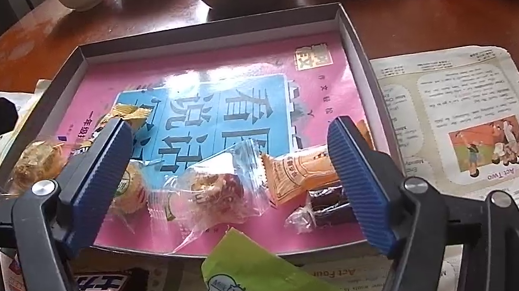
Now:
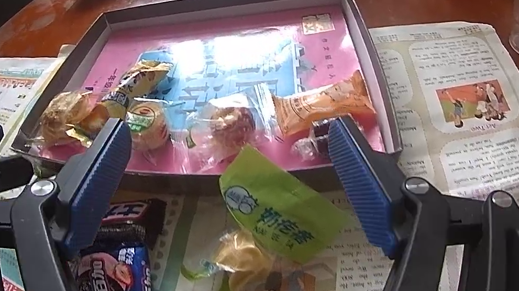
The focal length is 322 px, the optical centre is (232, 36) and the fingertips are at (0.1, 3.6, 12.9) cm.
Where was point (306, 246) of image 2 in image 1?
out of view
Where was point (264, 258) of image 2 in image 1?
out of view
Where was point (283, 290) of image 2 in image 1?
out of view
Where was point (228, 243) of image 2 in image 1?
out of view
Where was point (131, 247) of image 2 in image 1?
out of view
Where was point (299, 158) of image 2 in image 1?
[294, 231]
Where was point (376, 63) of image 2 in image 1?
[381, 102]
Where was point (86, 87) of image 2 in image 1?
[59, 136]
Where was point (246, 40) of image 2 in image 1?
[234, 78]
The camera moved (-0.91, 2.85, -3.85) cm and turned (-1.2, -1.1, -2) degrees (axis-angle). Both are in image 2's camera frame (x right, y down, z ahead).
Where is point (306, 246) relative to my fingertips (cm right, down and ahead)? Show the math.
Match in image 1: out of view, so can't triangulate
Depth ≈ 15.4 cm
Right of the camera ≈ 4.3 cm
Down from the camera ≈ 12.2 cm
From the fingertips = (right, down, depth) - fingertips = (4.3, 12.2, 15.4) - (0.1, 3.6, 12.9) = (4.2, 8.6, 2.5) cm
If I closed now, would that point be between the fingertips? no
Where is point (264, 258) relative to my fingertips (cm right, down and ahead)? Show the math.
Match in image 1: out of view, so can't triangulate
Depth ≈ 13.9 cm
Right of the camera ≈ 1.7 cm
Down from the camera ≈ 11.7 cm
From the fingertips = (right, down, depth) - fingertips = (1.7, 11.7, 13.9) - (0.1, 3.6, 12.9) = (1.6, 8.1, 1.0) cm
If I closed now, would that point be between the fingertips? no
